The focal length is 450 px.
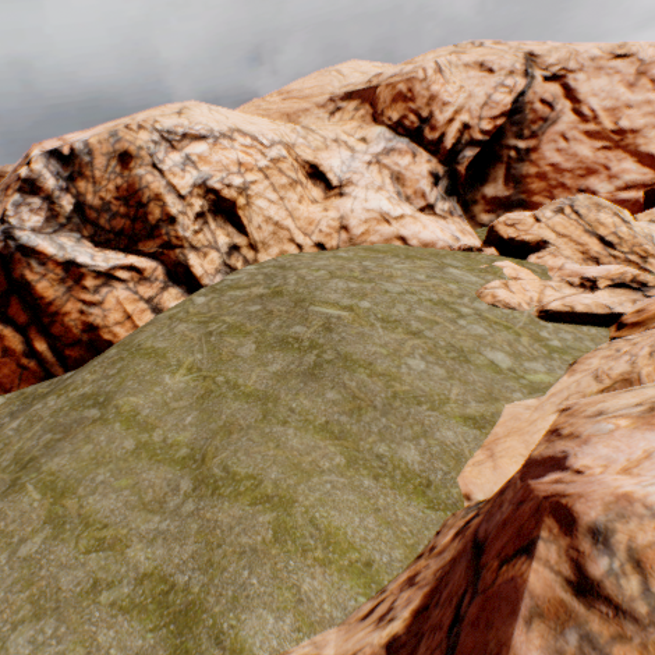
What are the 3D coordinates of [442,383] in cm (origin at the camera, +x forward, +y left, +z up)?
(1548, -374, -181)

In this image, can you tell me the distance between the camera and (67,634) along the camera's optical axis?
30.0ft

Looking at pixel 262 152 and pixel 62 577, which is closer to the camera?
pixel 62 577

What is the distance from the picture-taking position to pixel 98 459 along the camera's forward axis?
13.9 meters

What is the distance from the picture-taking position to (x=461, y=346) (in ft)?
57.2

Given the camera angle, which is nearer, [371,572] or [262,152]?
[371,572]

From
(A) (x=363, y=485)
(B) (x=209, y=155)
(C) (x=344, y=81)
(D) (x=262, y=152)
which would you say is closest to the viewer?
(A) (x=363, y=485)

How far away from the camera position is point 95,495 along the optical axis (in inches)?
498

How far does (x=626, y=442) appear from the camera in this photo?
16.7ft

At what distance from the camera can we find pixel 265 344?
60.9ft

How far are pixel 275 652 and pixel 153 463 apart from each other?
698 centimetres

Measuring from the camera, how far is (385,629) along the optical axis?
264 inches

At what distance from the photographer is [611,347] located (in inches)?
624

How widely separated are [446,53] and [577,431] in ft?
149

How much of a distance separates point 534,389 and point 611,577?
501 inches

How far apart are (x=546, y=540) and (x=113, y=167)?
28031 mm

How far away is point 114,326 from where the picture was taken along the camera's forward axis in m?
24.0

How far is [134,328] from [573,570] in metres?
24.1

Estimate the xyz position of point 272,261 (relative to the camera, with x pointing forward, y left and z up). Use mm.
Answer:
(27699, 3568, 4259)

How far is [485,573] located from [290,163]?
94.7 ft

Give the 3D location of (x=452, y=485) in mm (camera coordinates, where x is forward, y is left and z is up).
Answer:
(12307, -3163, -4049)

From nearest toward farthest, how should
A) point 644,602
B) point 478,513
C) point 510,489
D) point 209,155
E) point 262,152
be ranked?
1. point 644,602
2. point 510,489
3. point 478,513
4. point 209,155
5. point 262,152

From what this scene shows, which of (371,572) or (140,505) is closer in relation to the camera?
(371,572)
